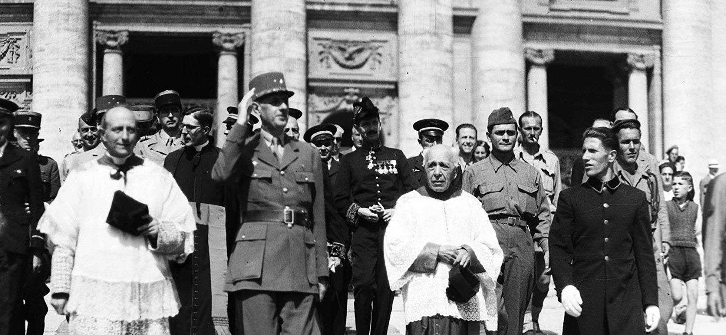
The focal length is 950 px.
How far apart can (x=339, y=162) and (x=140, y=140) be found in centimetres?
218

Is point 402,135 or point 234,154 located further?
point 402,135

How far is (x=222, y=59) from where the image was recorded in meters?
19.0

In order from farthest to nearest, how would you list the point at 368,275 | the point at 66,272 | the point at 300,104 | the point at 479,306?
the point at 300,104 > the point at 368,275 > the point at 479,306 > the point at 66,272

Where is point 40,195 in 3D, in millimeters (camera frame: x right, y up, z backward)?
(-2908, -254, -8609)

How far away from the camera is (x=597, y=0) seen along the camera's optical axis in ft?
67.3

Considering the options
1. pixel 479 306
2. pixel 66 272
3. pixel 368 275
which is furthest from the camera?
pixel 368 275

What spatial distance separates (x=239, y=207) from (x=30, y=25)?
516 inches

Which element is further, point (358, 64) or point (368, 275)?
point (358, 64)

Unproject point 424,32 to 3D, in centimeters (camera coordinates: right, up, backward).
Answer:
(123, 268, -1892)

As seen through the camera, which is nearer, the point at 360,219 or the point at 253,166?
the point at 253,166

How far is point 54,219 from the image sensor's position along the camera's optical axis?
632 cm

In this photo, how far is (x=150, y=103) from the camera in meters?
19.4

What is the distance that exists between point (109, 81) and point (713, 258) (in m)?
14.4

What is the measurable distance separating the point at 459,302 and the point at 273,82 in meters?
2.26

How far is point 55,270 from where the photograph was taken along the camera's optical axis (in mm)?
6238

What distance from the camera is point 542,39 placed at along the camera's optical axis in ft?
66.2

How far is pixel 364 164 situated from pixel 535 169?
1720mm

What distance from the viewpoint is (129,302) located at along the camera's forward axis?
6.24 m

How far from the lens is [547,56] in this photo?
20.1 metres

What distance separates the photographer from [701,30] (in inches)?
795

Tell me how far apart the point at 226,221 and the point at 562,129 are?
1943 centimetres

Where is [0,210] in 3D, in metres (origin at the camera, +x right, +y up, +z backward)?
(-3.21, -0.38, -8.45)
